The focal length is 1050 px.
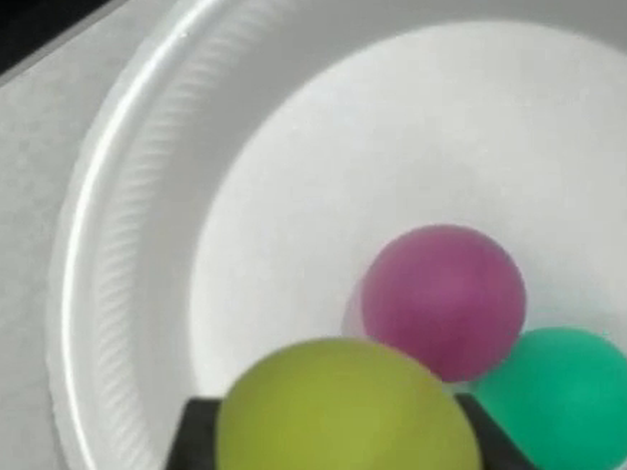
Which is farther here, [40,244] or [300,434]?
[40,244]

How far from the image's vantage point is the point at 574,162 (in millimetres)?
297

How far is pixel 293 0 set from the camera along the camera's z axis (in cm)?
27.3

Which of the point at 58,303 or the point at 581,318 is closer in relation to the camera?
the point at 58,303

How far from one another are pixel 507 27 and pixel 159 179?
99 mm

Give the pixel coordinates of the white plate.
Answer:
[492, 111]

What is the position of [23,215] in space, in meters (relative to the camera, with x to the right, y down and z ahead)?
(-0.077, -0.006, 0.275)

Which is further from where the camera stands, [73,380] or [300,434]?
[73,380]

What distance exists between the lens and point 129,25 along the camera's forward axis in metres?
0.277

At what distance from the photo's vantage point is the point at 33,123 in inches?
10.78

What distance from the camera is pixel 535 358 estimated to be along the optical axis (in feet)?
0.887

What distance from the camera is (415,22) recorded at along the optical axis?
287 millimetres

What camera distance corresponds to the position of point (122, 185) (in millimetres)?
263

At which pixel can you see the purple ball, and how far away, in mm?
(445,301), 258 mm

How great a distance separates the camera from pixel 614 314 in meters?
0.302

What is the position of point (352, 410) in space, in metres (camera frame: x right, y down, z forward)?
(0.005, 0.025, 0.149)

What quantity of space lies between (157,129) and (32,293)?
0.057 m

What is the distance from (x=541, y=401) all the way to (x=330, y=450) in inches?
5.17

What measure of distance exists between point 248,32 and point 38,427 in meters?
0.119
